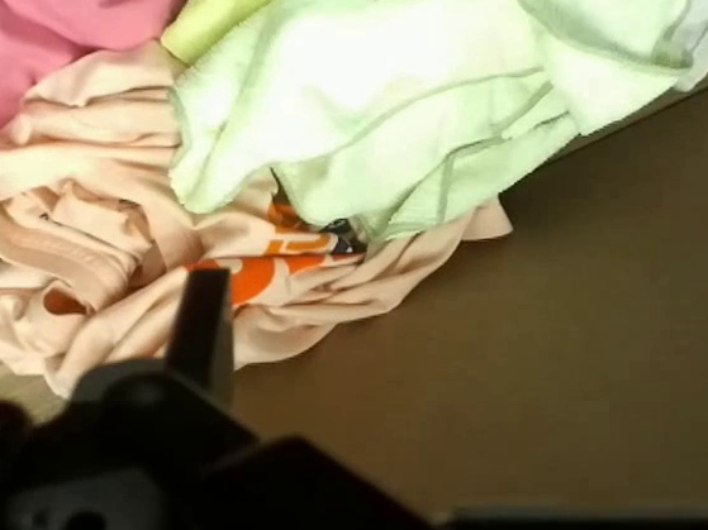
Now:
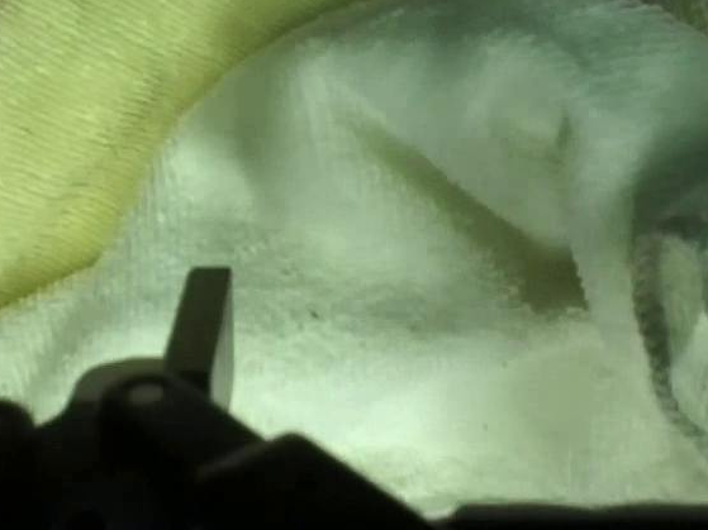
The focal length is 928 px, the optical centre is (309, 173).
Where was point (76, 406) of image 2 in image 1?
on the gripper
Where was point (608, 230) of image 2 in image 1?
out of view
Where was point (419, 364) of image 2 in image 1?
[422, 15]
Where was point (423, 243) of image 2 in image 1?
out of view
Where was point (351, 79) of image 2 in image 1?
out of view
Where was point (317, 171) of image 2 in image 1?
out of view
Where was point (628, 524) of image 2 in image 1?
on the gripper
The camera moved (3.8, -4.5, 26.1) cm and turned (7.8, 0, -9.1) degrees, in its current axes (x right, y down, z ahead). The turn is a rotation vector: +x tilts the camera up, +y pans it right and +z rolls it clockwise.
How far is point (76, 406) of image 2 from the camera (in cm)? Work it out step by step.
Same point in image 1: it moves with the camera, so can't triangulate
Estimated depth ≈ 12.1 cm
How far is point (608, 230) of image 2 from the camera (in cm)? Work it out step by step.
Same point in image 1: out of view, so can't triangulate
Estimated depth ≈ 16.8 cm
